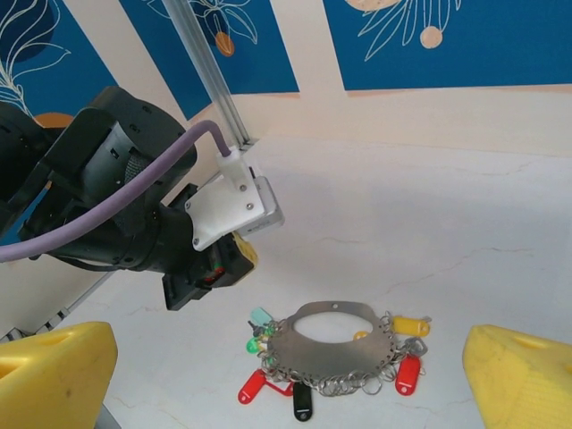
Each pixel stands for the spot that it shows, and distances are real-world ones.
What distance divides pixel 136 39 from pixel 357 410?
2.794 feet

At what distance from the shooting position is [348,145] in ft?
2.685

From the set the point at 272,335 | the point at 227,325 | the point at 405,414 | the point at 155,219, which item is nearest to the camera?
the point at 155,219

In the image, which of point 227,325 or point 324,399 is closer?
point 324,399

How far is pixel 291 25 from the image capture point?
71.3 centimetres

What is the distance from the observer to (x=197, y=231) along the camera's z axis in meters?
0.293

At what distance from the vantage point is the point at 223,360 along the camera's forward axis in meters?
0.507

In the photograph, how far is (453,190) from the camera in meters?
0.598

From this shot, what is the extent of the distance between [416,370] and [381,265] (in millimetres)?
166

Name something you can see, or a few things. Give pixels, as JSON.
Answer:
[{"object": "keyring", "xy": [335, 344]}]

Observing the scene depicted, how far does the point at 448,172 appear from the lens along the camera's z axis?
63.6 cm

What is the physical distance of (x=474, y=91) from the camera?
58.6 centimetres

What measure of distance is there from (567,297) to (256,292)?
419 mm

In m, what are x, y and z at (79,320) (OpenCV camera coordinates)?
(-0.403, 0.208, 0.683)

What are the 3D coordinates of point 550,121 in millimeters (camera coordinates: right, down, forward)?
(417, -147, 546)

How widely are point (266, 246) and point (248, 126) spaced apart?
505mm

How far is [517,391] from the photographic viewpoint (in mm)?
74

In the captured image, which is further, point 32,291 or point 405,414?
point 32,291
